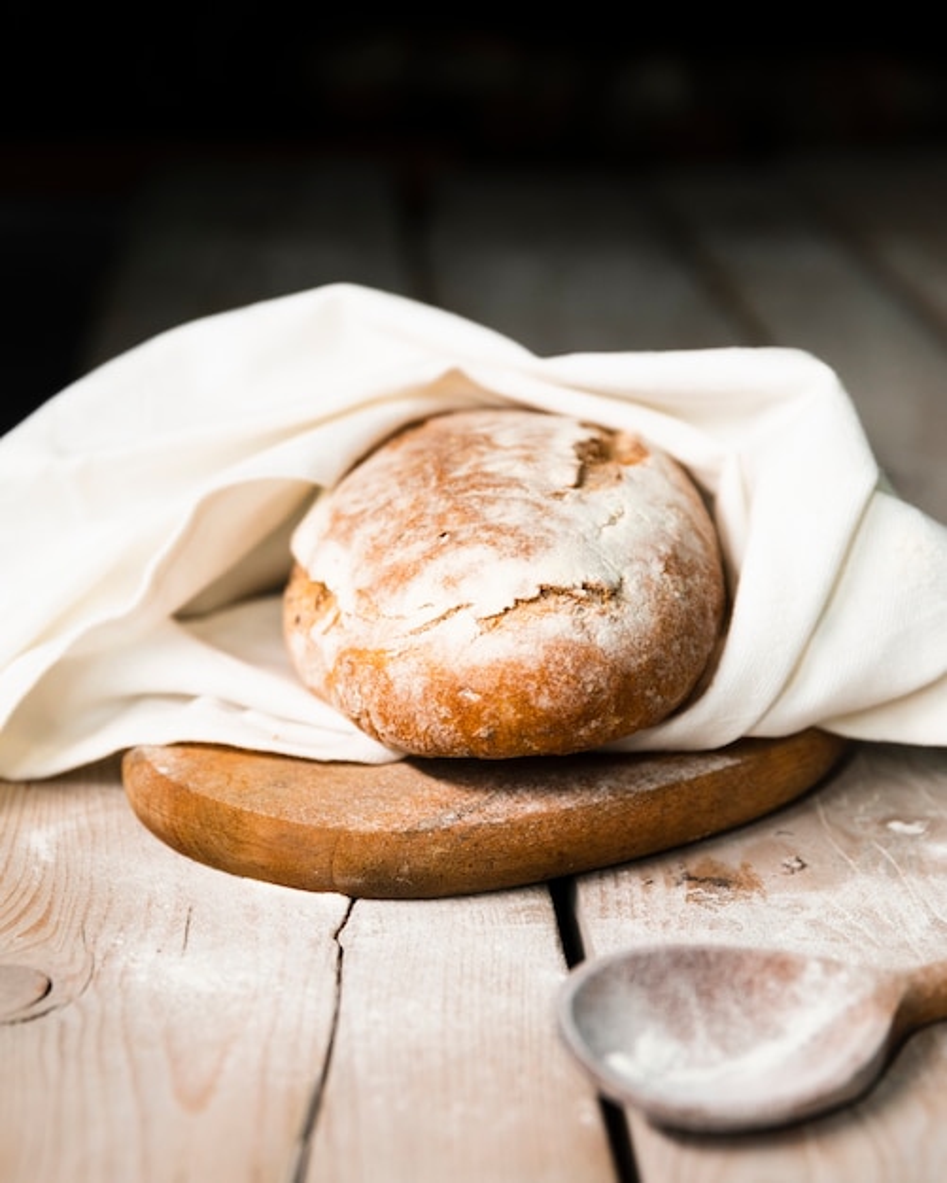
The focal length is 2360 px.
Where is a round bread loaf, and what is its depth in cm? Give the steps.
Location: (507, 588)
Edges: (284, 603), (723, 573)
Apparent span = sqrt((723 - 284)**2 + (603 - 573)**2) = 440 px
Physical span ~ 18.0 cm
Distance from the camera = focal length * physical span / apparent span = 2360 * 18.0 / 440 = 96.5 cm
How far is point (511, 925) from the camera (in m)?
0.922
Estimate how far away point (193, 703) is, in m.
1.036
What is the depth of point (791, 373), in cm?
105.1
